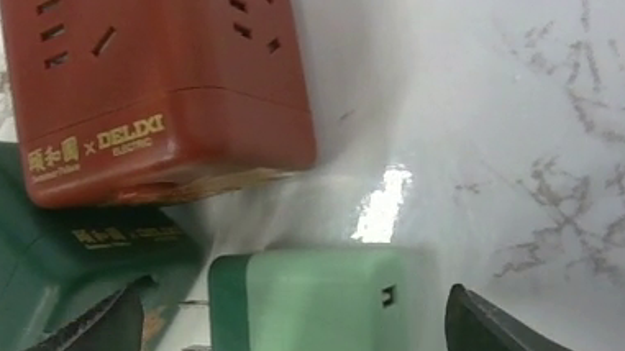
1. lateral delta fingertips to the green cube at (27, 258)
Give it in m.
Close to 0.062 meters to the left.
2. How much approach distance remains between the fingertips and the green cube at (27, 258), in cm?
I'd say 0.9 centimeters.
